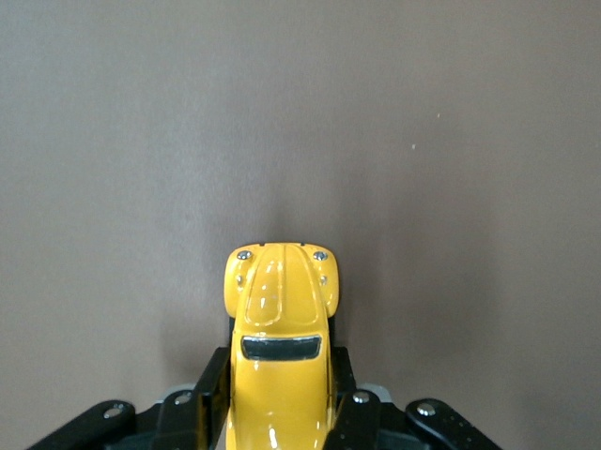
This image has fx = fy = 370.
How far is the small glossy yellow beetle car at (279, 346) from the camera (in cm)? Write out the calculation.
True span ≈ 3.7 cm
Opposite edges: (232, 346), (330, 346)
Span in pixels = 330 - 232 = 98 px
Distance = focal length · true span / span in pixels = 370 · 3.7 / 98 = 14.0 cm
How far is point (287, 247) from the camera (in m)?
0.15
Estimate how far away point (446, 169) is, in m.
0.17
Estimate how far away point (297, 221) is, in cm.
16.6
